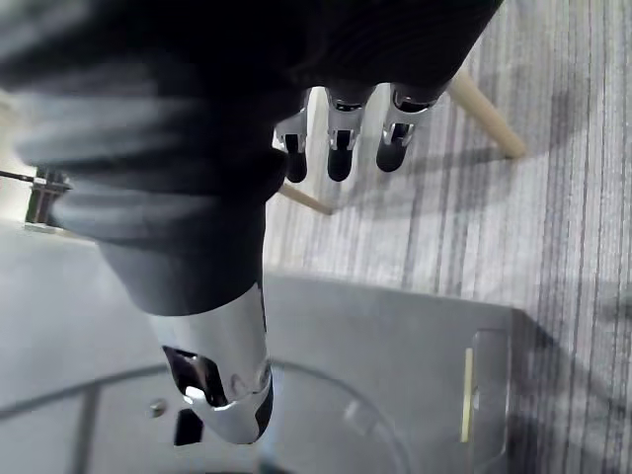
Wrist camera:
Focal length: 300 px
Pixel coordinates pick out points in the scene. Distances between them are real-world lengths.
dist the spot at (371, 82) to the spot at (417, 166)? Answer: 0.582 m.
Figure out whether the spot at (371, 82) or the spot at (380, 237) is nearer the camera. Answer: The spot at (371, 82).
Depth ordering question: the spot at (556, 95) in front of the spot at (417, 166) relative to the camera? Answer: Yes.
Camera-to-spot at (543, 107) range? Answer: 0.447 m.
